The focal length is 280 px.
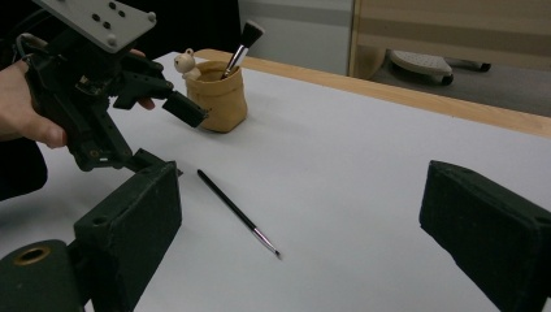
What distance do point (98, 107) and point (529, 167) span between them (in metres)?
0.42

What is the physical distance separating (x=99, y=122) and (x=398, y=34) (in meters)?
1.44

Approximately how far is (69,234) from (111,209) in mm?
271

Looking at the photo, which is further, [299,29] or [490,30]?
[299,29]

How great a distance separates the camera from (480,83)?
5.546ft

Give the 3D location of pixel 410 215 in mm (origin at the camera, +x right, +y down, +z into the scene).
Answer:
(127, 56, 265)

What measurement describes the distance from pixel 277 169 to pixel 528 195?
0.25 meters

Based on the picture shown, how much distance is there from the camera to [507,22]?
1078mm

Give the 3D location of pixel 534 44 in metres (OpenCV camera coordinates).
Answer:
(0.991, -0.423, 1.072)

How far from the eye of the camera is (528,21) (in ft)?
3.42

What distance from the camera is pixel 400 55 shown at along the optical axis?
181.5 centimetres

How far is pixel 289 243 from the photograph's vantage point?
25.1cm

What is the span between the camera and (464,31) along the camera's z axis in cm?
117.4

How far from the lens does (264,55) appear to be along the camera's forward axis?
5.807ft

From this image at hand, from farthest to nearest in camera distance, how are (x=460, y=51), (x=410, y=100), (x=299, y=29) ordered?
(x=299, y=29) → (x=460, y=51) → (x=410, y=100)

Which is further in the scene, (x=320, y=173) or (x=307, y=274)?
(x=320, y=173)

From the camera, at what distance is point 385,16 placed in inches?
51.91
